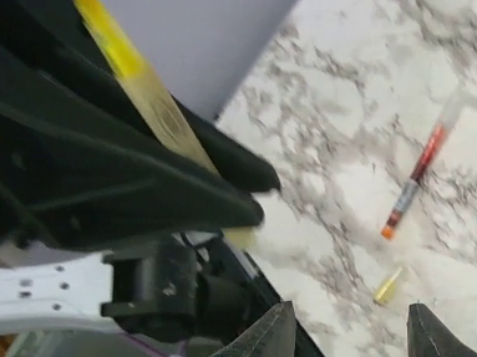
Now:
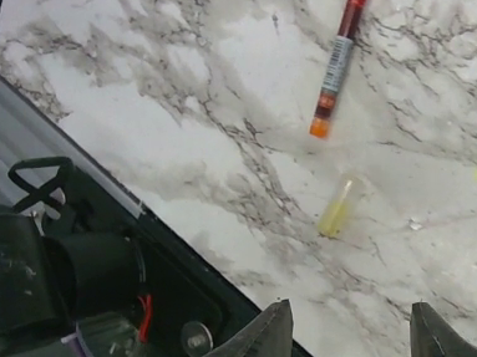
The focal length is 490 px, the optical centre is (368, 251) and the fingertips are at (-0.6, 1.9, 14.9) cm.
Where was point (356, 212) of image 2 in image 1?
[400, 290]
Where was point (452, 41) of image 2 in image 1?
out of view
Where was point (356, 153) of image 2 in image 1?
[408, 251]
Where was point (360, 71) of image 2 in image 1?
[419, 202]
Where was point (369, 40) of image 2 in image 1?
[428, 184]
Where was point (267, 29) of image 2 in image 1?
[367, 170]
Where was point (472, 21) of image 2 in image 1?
out of view
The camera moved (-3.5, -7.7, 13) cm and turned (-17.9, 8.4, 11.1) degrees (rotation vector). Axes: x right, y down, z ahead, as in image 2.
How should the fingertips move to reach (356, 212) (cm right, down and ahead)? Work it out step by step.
In image 1: (400, 290)
Lens distortion: small
Corrected for the turn = (400, 290) rotated by (17.9, -8.4, -11.1) degrees = (320, 135)
Shift in y = 135 - 212 = -77 px
Pixels from centre = 135 - 251 = -116 px
Depth = (focal length × move down - pixels from centre × move ahead) / shift = (490 × (-7.7) - (-116) × 13) / (-77) = (-3773 - (-1508)) / (-77) = -2265 / (-77) = 29.4 cm
Right of the camera = (x - centre x) × depth / focal length = (356 - 368) × 29.4 / 490 = -0.7 cm
Down from the camera = (y - centre y) × depth / focal length = (212 - 251) × 29.4 / 490 = -2.3 cm
Offset = (right, down, depth) - fingertips = (-0.7, -2.3, 29.4) - (-0.6, 1.9, 14.9) = (-0.1, -4.2, 14.5) cm
Between the fingers? no
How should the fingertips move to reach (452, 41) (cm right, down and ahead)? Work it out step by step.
In image 1: out of view, so can't triangulate
Depth ≈ 25.9 cm
Right of the camera = (x - centre x) × depth / focal length = (452 - 368) × 25.9 / 490 = 4.4 cm
Down from the camera = (y - centre y) × depth / focal length = (41 - 251) × 25.9 / 490 = -11.1 cm
Offset = (right, down, depth) - fingertips = (4.4, -11.1, 25.9) - (-0.6, 1.9, 14.9) = (5.0, -13.0, 11.0) cm
Between the fingers? no
